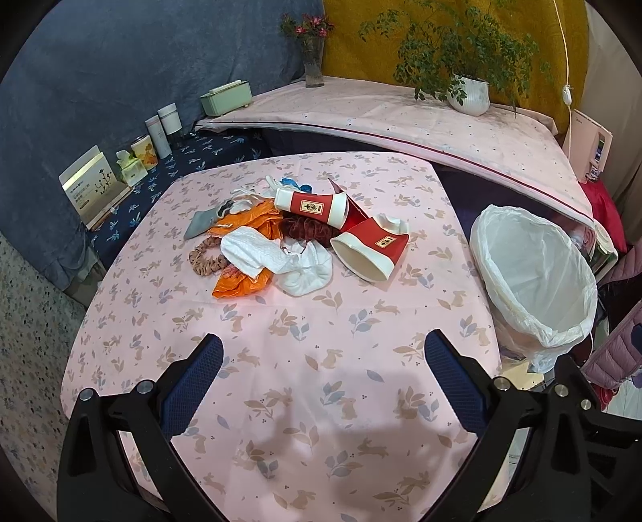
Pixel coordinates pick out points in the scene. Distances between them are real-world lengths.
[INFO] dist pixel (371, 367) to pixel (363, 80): 132.4 cm.
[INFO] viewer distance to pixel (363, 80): 102.5 cm.
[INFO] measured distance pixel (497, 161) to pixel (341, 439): 57.5 cm.
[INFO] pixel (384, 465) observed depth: 16.2 cm.
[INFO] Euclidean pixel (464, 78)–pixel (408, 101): 23.4 cm.
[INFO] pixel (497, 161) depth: 40.8 cm.
